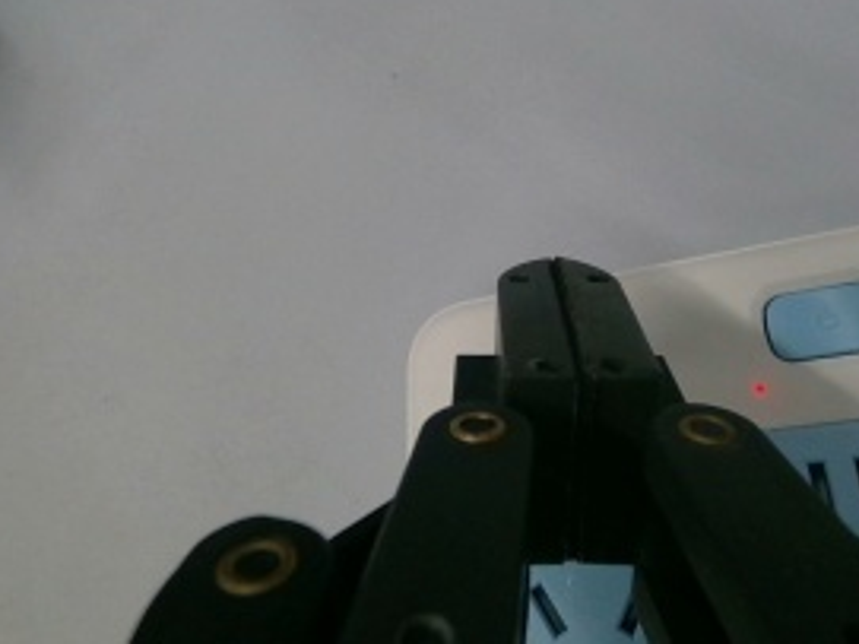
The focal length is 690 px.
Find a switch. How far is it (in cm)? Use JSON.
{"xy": [828, 322], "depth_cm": 10.8}
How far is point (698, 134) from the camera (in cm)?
15.9
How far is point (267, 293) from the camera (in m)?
0.191
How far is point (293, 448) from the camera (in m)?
0.168
